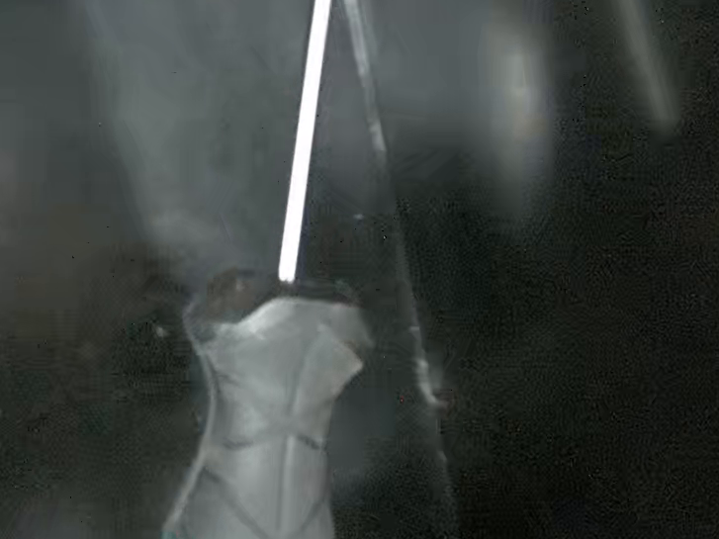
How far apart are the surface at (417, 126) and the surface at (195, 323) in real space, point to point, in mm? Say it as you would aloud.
Sixty-three millimetres.
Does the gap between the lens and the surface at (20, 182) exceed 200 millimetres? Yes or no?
No.
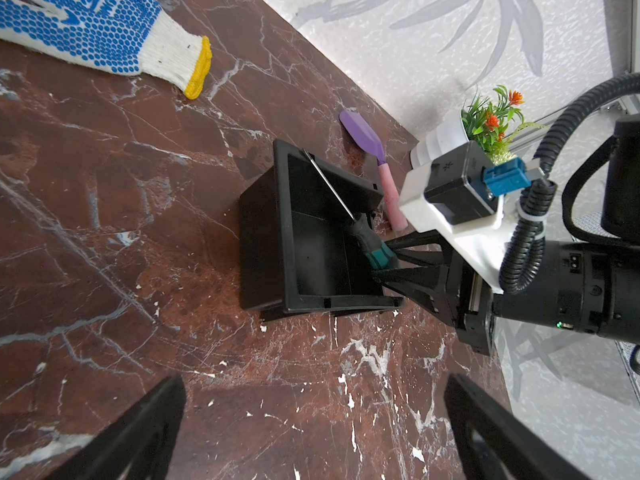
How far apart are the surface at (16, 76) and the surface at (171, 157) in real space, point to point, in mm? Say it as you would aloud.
Ninety-four millimetres.
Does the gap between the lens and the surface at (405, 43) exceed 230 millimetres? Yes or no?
Yes.
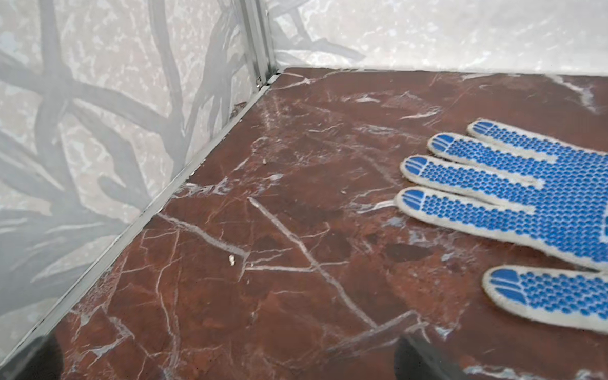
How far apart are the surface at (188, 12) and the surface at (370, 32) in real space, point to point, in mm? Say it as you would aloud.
Two hundred twenty-eight millimetres.
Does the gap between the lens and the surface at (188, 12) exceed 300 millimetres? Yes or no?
Yes.
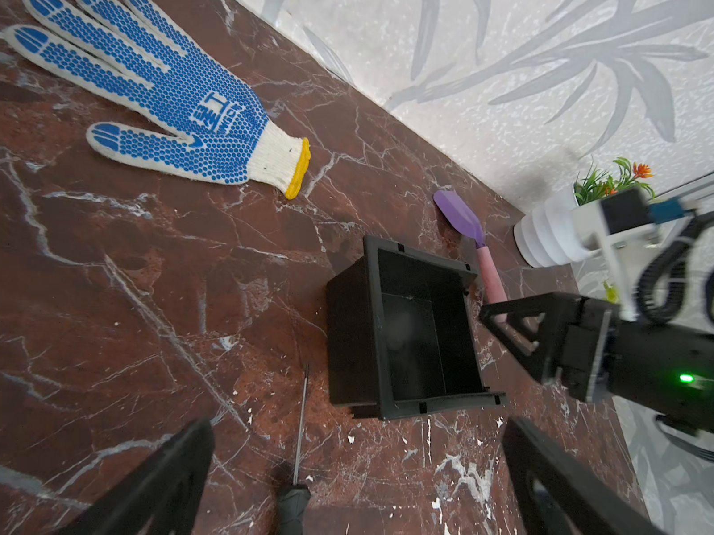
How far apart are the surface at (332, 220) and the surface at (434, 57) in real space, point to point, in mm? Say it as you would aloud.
Two hundred ninety-six millimetres.
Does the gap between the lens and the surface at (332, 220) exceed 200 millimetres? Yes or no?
Yes.
